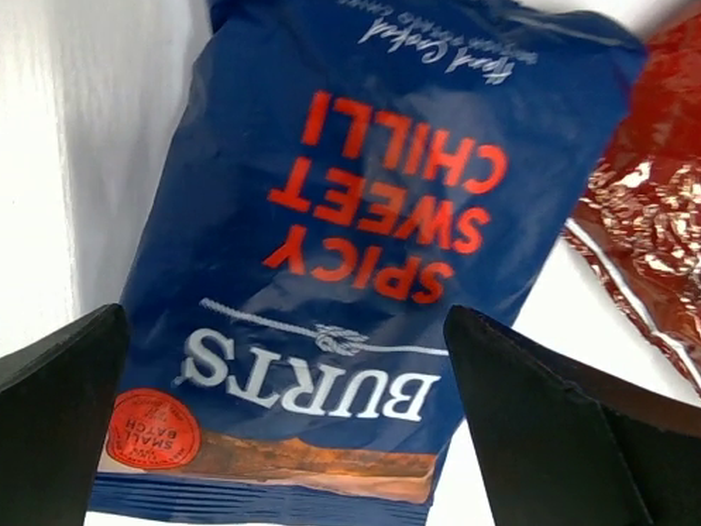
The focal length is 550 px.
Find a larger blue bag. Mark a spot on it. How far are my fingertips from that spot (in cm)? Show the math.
Where the fingertips would meet: pixel (289, 323), depth ≈ 14.9 cm
Larger blue bag: pixel (394, 133), depth ≈ 13.3 cm
Forward = object depth - fingertip depth = 13.3 - 14.9 = -1.6 cm
Right of the fingertips ≈ 2.5 cm
Down from the fingertips ≈ -4.8 cm
Straight-line distance = √(forward² + right² + down²) = √((-1.6)² + 2.5² + (-4.8)²) = 5.6 cm
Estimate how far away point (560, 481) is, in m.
0.090
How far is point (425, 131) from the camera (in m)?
0.134
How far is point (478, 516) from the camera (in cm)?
23.1
